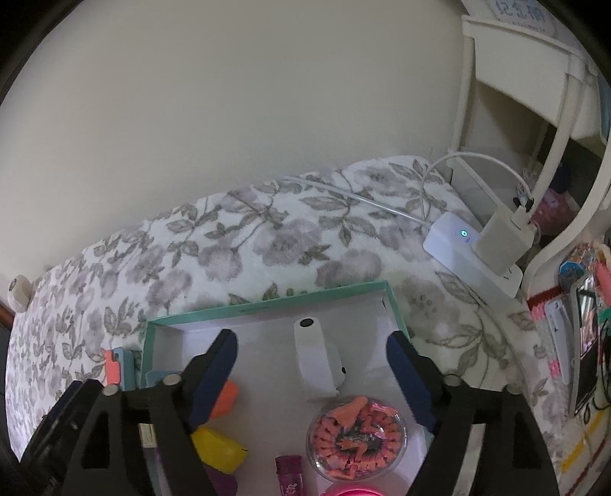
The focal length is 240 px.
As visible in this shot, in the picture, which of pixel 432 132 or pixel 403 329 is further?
pixel 432 132

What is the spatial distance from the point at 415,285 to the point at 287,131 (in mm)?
271

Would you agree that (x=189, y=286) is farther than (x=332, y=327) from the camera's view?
Yes

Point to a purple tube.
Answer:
(290, 477)

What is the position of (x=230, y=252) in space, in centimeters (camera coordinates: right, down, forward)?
(-9.3, -1.9, 26.4)

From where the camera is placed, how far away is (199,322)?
7.96 inches

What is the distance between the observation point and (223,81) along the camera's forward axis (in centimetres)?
22.3

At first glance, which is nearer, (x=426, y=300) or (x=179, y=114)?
(x=426, y=300)

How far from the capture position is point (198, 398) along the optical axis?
0.064m

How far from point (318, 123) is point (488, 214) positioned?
304mm

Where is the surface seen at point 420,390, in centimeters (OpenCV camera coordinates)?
(4.0, 4.4, 6.9)

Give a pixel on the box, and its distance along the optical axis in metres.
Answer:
(267, 305), 0.193 metres

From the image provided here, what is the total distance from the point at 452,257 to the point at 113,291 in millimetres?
439

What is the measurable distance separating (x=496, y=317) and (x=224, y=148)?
409 millimetres

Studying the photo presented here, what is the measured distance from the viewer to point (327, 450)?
0.121 meters

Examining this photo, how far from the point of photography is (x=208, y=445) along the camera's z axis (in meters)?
0.113

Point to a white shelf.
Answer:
(535, 69)

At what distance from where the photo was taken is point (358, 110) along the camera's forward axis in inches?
11.38

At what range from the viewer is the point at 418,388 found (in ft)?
0.231

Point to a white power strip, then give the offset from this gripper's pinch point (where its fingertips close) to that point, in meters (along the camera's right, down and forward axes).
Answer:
(451, 244), offset (0.139, -0.060, 0.072)

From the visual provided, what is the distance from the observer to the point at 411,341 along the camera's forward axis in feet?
0.605
